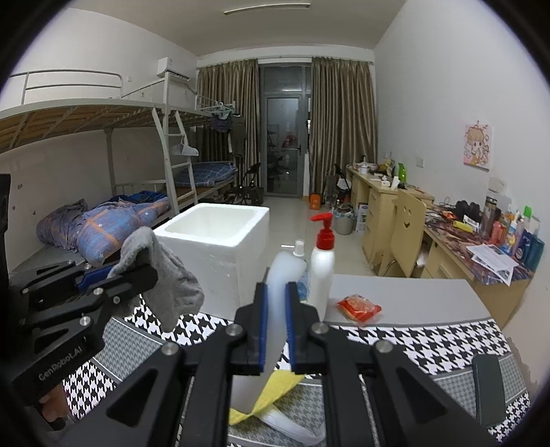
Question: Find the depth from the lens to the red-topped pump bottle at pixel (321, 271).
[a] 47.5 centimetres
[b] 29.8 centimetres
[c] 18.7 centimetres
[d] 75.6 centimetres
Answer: [b]

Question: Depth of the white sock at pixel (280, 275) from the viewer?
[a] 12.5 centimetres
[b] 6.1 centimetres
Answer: [a]

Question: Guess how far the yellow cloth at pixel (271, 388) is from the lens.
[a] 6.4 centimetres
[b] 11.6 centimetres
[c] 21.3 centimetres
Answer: [c]

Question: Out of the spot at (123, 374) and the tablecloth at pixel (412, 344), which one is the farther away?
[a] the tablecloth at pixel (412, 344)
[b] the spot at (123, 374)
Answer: [a]

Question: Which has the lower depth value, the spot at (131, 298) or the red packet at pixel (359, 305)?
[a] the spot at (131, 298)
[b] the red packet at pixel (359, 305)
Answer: [a]

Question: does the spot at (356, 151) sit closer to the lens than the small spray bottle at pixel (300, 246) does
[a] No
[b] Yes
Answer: [a]

